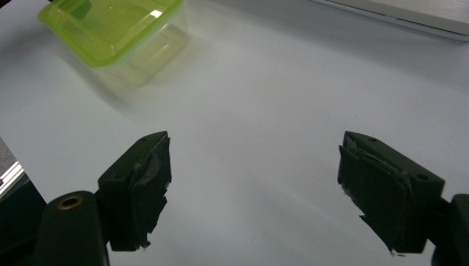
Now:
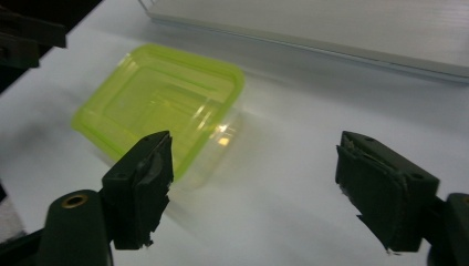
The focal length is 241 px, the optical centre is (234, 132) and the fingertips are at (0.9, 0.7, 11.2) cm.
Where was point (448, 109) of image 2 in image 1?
[445, 64]
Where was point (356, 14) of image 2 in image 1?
out of view
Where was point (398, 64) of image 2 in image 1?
[404, 20]
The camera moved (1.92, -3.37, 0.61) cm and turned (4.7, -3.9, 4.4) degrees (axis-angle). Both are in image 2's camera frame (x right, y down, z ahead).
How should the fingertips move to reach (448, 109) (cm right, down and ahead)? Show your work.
Match in image 1: (445, 64)
Lens distortion: small
Corrected for the turn = (445, 64) rotated by (-4.7, 3.9, -4.4) degrees = (465, 64)
Parallax in y = 64 - 109 = -45 px
Pixels from centre = 64 - 132 = -68 px
Depth = (focal length * move down - pixels from centre * move ahead) / parallax = (241 * (-3.37) - (-68) * 0.61) / (-45) = (-812.17 - (-41.48)) / (-45) = -770.69 / (-45) = 17.1 cm
Right of the camera ≈ 15.4 cm
Down from the camera ≈ -1.7 cm
From the fingertips = (right, down, depth) - fingertips = (15.4, -1.7, 17.1) - (0.9, 0.7, 11.2) = (14.5, -2.4, 5.9) cm
If I closed now, would that point be between the fingertips? no
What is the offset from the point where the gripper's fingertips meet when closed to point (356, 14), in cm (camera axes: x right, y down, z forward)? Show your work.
Match in image 1: out of view, so can't triangulate
Estimated depth ≈ 22.0 cm
Right of the camera ≈ 11.3 cm
Down from the camera ≈ -10.8 cm
From the fingertips = (right, down, depth) - fingertips = (11.3, -10.8, 22.0) - (0.9, 0.7, 11.2) = (10.4, -11.5, 10.8) cm
If I closed now, would that point be between the fingertips? no
